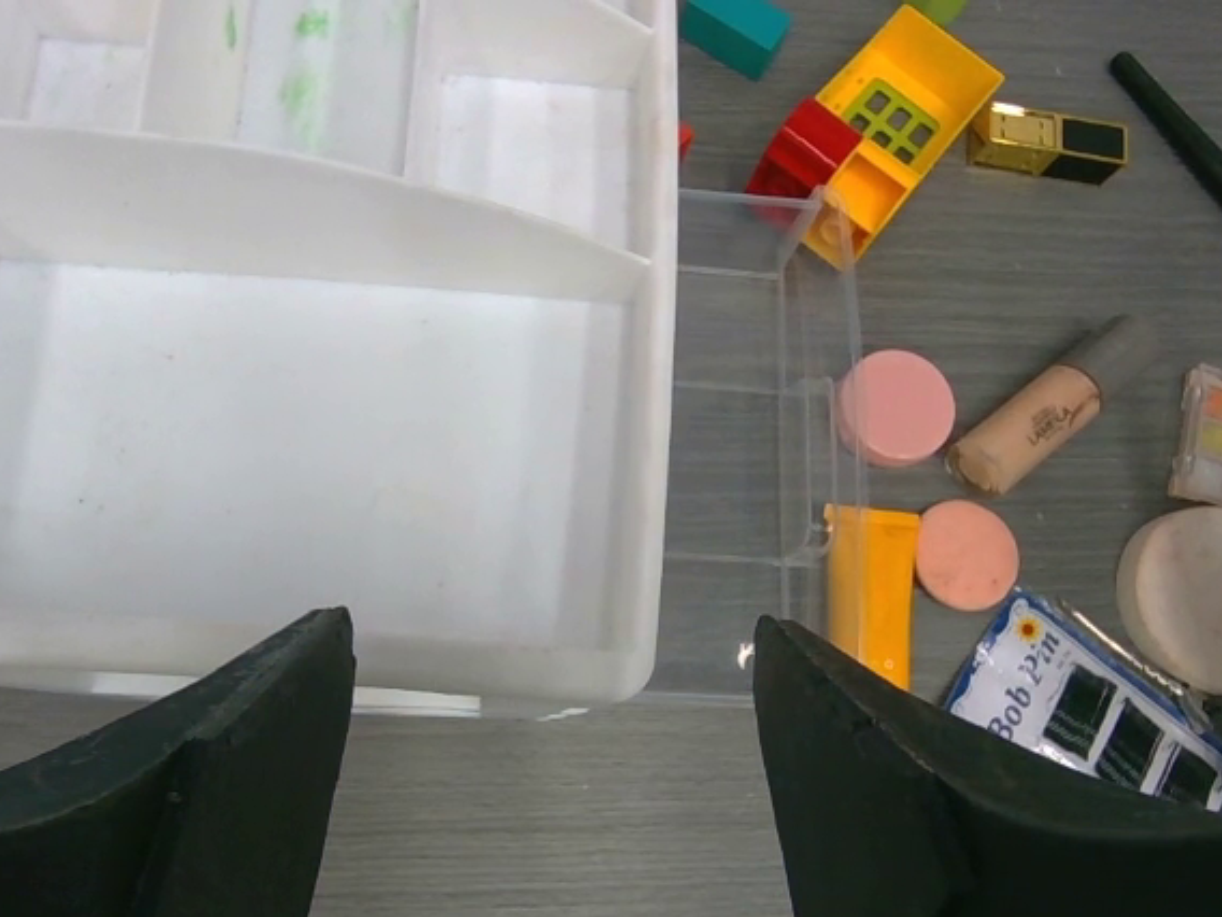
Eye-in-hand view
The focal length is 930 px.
the depth move for the white organizer at <181, 349> to reach the round pink compact at <898, 410>, relative to the camera, is farther
For horizontal centring in the image, the yellow-and-red toy brick at <911, 91> has to move to the left.
To sit at the horizontal centre of the frame, the white organizer at <181, 349> should move right.
In the frame, the white organizer at <181, 349> relative to the round pink compact at <898, 410> is on the left.
the depth move for the yellow-and-red toy brick at <911, 91> to reach the white organizer at <181, 349>, relative to the camera, is closer
The way the yellow-and-red toy brick at <911, 91> must go, vertically in the frame, to land at the round pink compact at <898, 410> is down.
